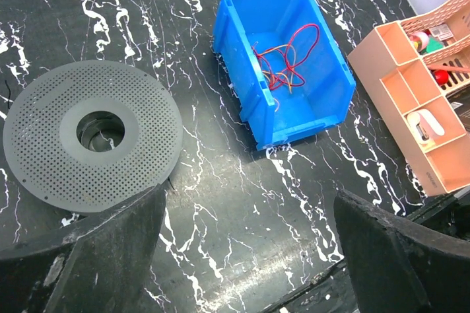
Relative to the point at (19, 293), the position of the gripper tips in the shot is higher.
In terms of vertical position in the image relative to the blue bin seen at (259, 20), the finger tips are further down.
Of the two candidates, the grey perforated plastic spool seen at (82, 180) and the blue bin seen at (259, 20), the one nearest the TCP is the grey perforated plastic spool.
